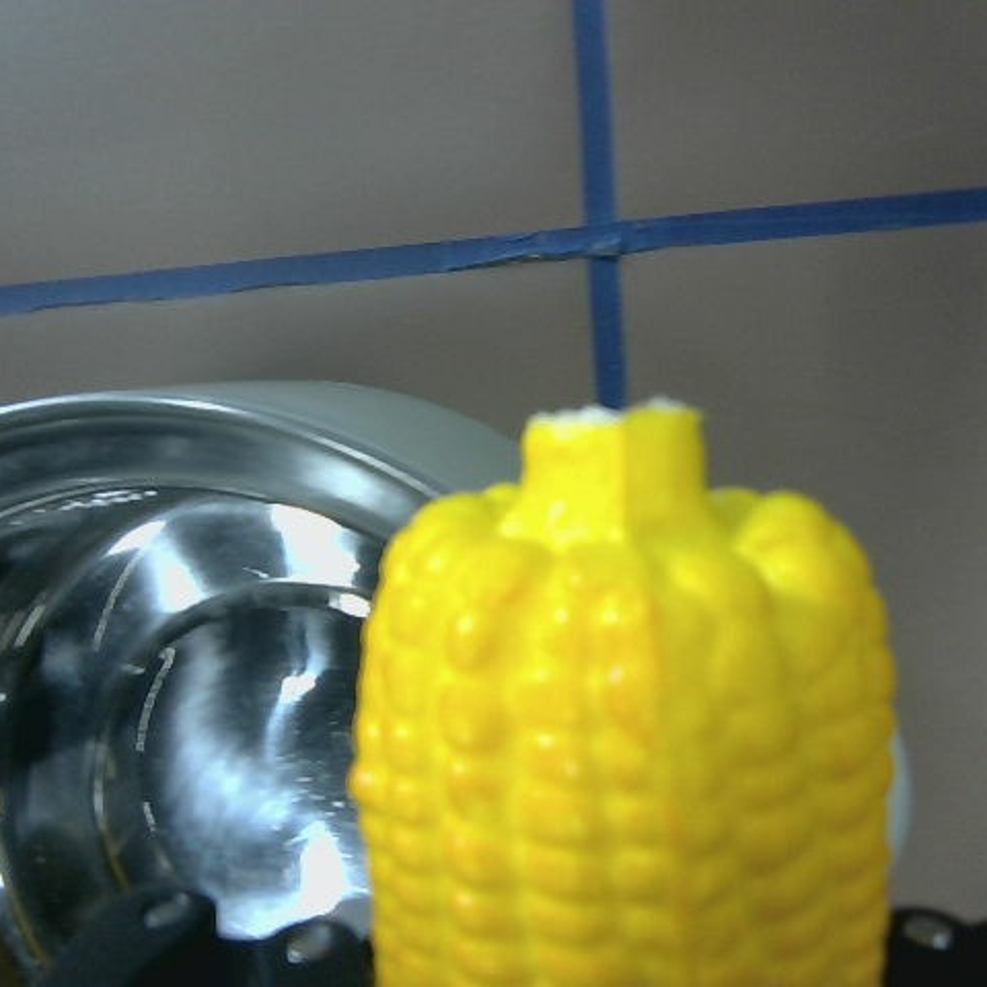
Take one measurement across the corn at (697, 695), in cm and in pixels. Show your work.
Physical size ≈ 5.8 cm
Edge pixels: (360, 695), (891, 695)
Size in pixels = 891 - 360 = 531 px
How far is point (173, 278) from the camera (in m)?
0.314
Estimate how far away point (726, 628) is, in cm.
9.4
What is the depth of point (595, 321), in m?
0.301
